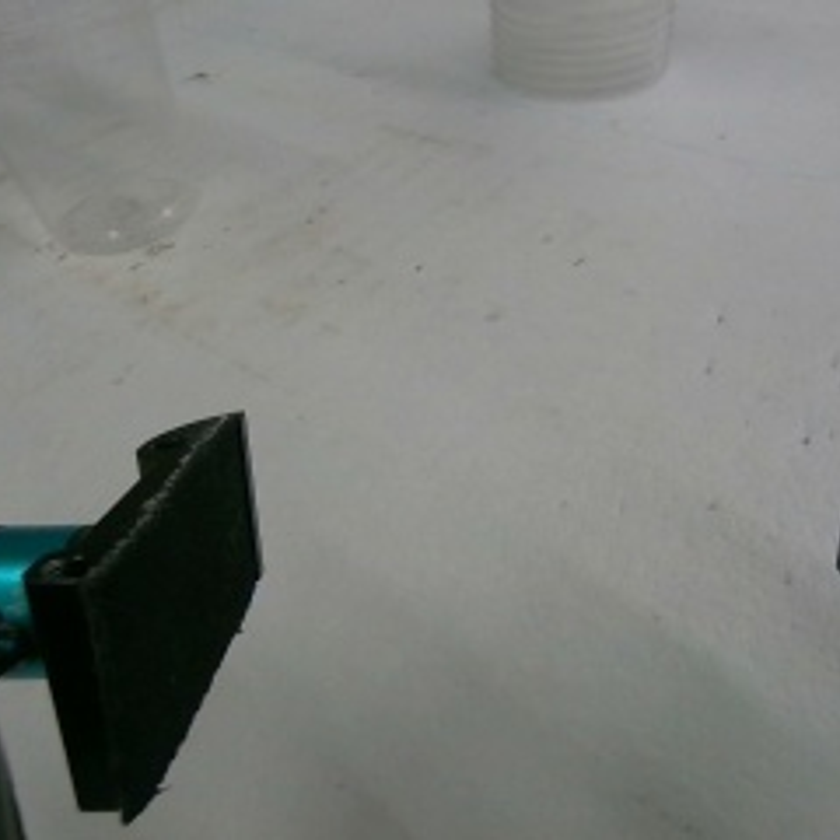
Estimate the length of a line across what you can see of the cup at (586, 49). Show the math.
True span ≈ 6.4 cm
Opposite edges: (495, 49), (666, 49)
Span in pixels = 666 − 495 = 171 px
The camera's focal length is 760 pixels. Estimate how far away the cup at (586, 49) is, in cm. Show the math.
Depth = focal length × true span ÷ span in pixels = 760 × 6.4 ÷ 171 = 28.4 cm
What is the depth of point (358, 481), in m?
0.157
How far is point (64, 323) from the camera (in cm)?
20.6
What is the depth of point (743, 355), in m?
0.174
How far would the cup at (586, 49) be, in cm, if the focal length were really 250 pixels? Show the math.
Depth = focal length × true span ÷ span in pixels = 250 × 6.4 ÷ 171 = 9.4 cm
